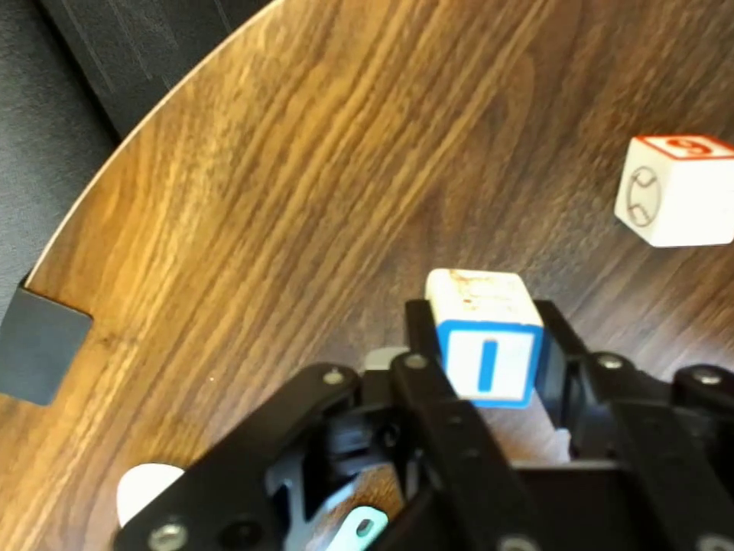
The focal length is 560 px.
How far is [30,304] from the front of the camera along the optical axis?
0.210 metres

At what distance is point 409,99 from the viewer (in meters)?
0.189

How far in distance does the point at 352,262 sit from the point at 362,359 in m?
0.047

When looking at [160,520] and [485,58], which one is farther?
[485,58]

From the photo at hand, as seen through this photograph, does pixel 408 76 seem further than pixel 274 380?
No

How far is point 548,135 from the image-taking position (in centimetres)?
20.0

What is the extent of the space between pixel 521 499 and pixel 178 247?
0.164 meters

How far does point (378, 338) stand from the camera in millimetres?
236

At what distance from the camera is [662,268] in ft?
0.766

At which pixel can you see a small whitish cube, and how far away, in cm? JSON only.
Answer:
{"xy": [488, 347], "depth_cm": 15.2}

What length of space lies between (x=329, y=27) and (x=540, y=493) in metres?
0.147

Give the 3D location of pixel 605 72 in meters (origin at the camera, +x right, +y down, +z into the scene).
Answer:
(0.081, -0.069, 0.191)

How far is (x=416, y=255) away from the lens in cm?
21.8

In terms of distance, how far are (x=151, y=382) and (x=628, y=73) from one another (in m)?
0.217

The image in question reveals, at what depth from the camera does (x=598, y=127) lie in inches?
7.89

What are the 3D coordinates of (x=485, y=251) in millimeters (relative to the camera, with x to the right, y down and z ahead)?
(47, -9, 220)

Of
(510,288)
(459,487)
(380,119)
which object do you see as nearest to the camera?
(459,487)

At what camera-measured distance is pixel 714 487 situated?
0.079 metres
